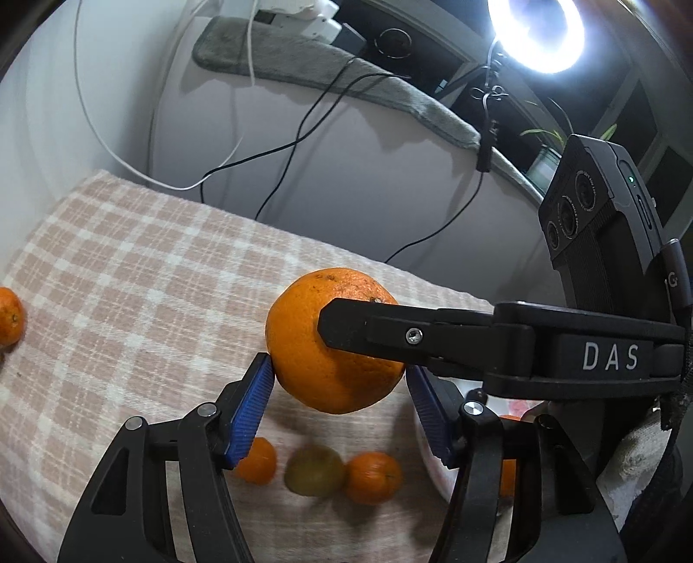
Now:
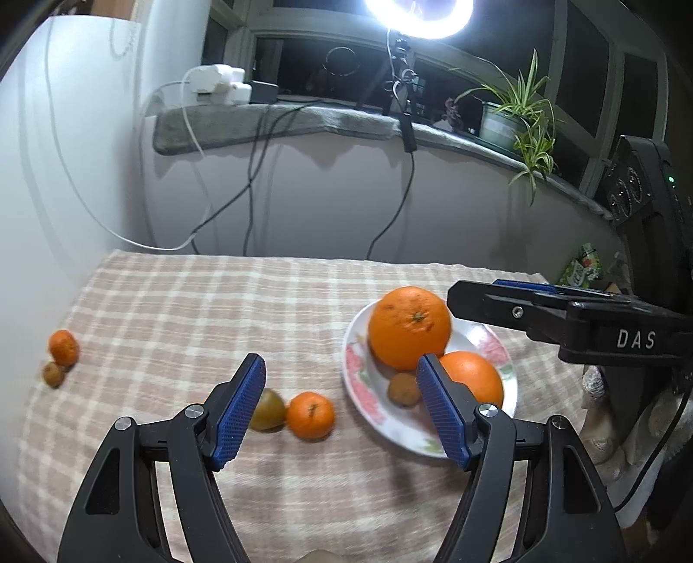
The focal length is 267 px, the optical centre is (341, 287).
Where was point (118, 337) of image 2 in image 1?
[84, 313]
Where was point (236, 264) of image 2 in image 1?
[266, 236]
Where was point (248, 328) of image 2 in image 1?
hidden
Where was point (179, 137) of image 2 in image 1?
[229, 52]
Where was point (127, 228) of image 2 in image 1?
[124, 145]
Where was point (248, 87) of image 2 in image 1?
[338, 26]
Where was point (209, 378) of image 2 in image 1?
hidden
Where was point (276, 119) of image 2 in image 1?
[360, 76]
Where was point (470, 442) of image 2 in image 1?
on the gripper
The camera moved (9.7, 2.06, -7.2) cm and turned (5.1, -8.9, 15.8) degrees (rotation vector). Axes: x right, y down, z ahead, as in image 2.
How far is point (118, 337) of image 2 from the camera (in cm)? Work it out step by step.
In image 1: (84, 313)
Lens distortion: too large to triangulate
Estimated depth ~ 21.0 cm
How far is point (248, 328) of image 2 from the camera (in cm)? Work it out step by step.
In image 1: hidden, so can't triangulate
Estimated depth ~ 26.1 cm
